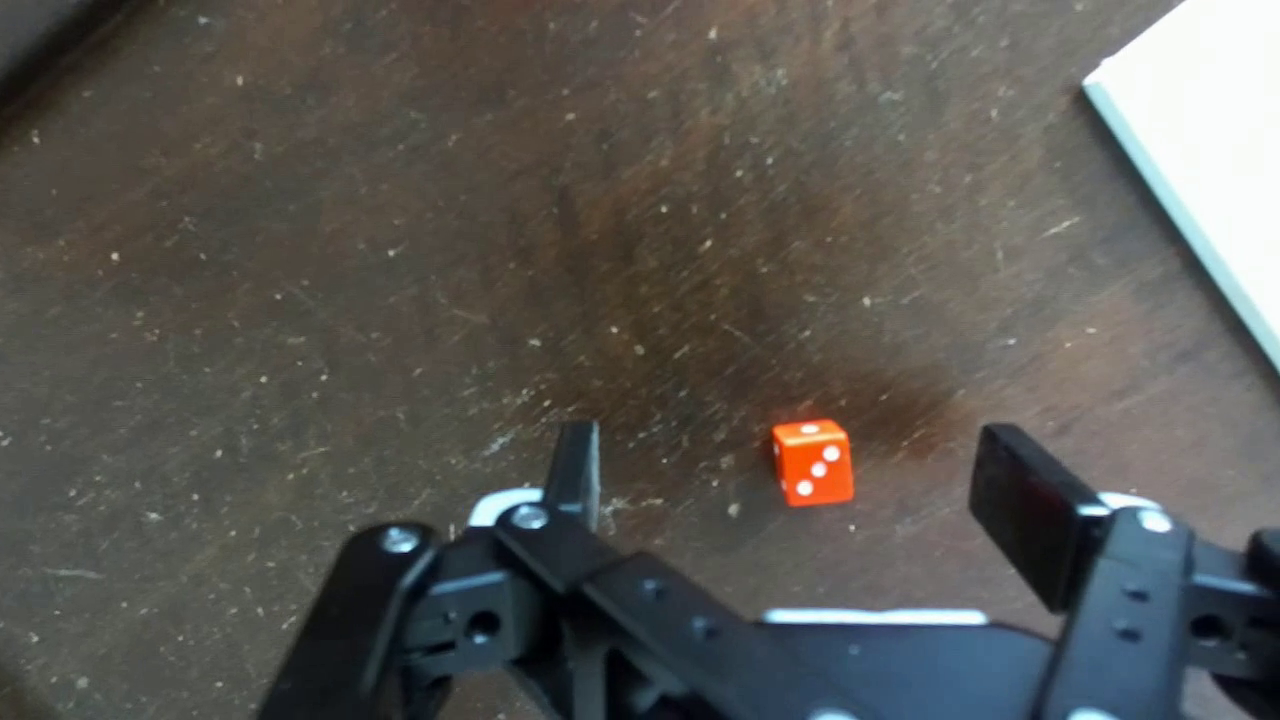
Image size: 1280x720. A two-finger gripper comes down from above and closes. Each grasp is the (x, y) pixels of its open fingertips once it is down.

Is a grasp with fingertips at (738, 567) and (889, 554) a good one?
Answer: No

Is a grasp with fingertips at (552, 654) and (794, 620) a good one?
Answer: No

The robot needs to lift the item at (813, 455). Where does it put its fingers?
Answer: [[731, 459], [885, 447]]

